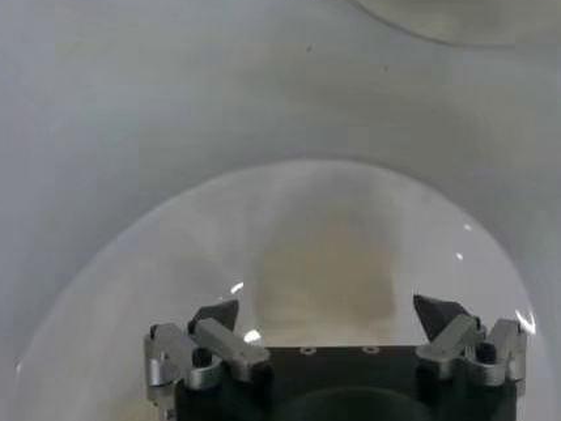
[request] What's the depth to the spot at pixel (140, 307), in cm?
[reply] I'd estimate 22.4 centimetres.
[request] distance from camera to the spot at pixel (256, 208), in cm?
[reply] That's 23.2 centimetres.
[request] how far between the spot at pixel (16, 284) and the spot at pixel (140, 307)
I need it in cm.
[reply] Around 6.1 centimetres.
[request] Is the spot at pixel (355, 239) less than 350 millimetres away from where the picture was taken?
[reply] yes
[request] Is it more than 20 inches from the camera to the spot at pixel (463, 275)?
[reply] no
